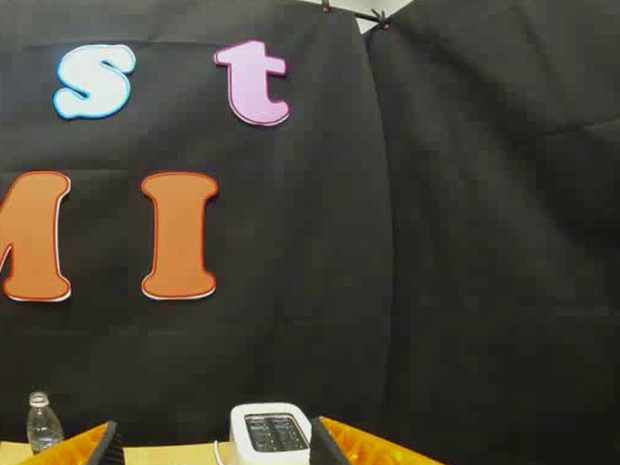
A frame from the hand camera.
- est. distance point 535,274 to point 393,431 (m): 0.56
- point 394,328 camera distance (m): 0.98
- point 535,274 distance to camera (m): 0.69
- camera depth of point 242,71 (m): 0.92
